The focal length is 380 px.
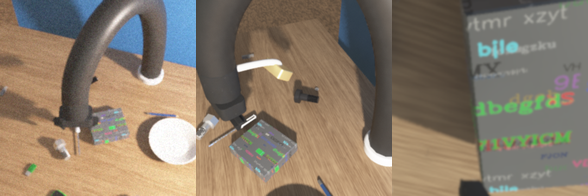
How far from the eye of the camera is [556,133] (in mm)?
156

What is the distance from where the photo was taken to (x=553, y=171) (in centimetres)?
17.5

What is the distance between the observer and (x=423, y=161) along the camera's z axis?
0.673 feet

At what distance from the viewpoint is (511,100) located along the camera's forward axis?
139 millimetres

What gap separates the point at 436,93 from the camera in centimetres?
17.0

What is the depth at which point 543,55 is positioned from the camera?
0.126 metres
